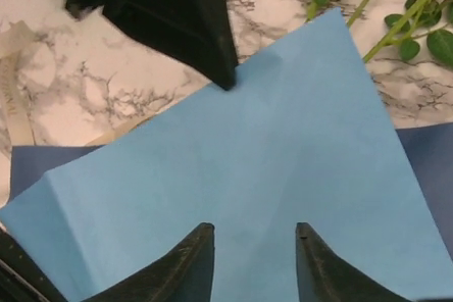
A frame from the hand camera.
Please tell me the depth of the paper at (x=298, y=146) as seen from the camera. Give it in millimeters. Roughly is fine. 266 millimeters.
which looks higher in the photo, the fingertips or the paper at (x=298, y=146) The paper at (x=298, y=146).
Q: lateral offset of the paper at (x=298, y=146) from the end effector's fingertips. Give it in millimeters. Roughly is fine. Right by 26 millimeters.
